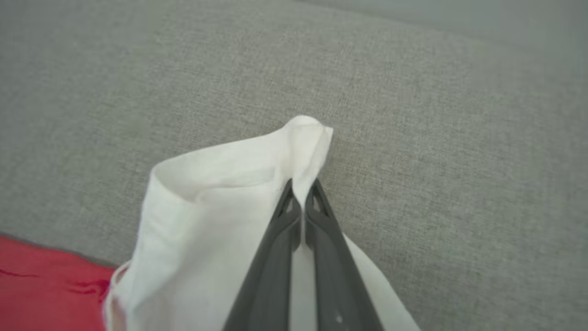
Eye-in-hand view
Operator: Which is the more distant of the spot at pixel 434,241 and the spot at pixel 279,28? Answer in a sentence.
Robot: My answer is the spot at pixel 279,28.
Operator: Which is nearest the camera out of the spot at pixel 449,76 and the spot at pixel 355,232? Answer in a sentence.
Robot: That's the spot at pixel 355,232.
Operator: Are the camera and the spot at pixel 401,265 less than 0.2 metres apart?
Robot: Yep
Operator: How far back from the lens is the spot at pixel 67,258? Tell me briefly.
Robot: Approximately 0.127 metres.
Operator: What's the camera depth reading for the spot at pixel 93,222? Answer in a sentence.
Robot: It's roughly 0.133 metres from the lens.
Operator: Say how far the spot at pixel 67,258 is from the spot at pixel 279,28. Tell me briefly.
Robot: Roughly 0.207 metres.
